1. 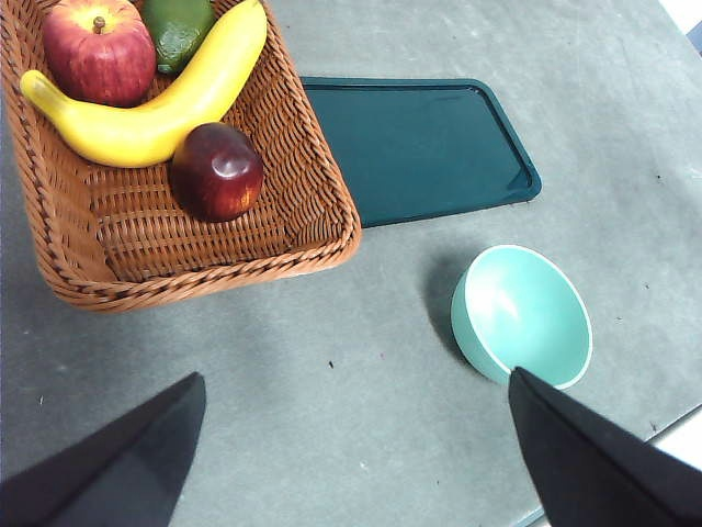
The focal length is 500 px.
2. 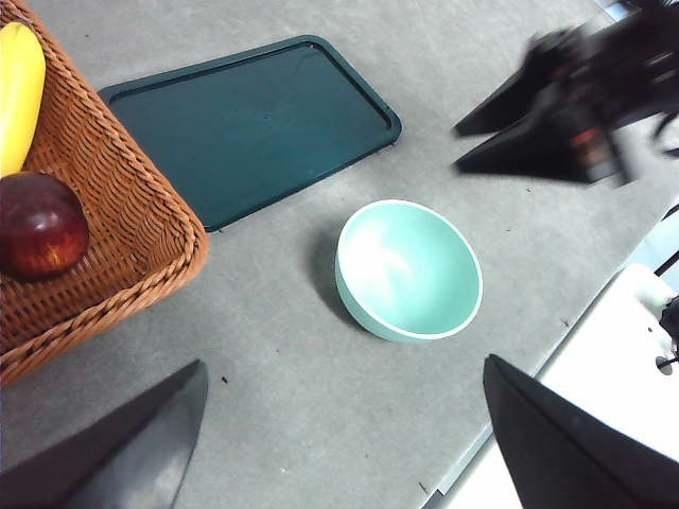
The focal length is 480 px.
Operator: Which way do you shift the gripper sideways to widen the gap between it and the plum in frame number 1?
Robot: right
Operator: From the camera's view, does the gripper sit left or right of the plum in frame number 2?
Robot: right
